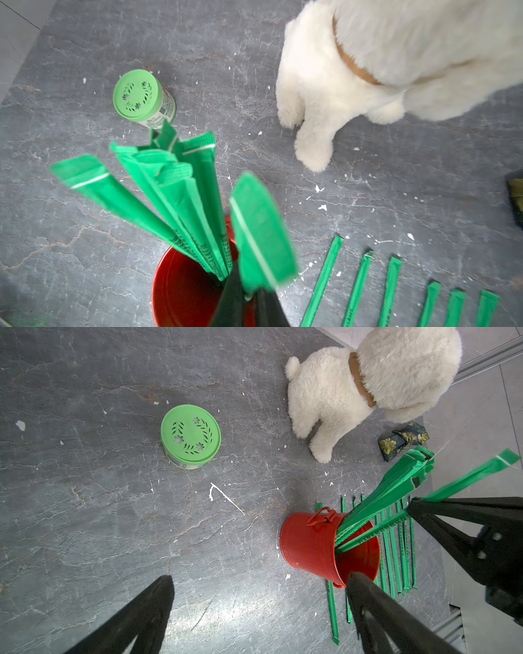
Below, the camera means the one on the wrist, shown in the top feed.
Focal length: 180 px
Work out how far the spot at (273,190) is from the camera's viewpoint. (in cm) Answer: It's 26.1 centimetres away.
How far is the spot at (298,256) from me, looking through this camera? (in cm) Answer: I'd say 24.7 centimetres.
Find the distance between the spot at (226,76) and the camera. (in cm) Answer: The depth is 29.2 centimetres.
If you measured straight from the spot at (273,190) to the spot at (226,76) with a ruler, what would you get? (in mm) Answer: ~182 millimetres
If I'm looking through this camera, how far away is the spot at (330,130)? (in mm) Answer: Around 195 millimetres.
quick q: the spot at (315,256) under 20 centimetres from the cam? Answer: No
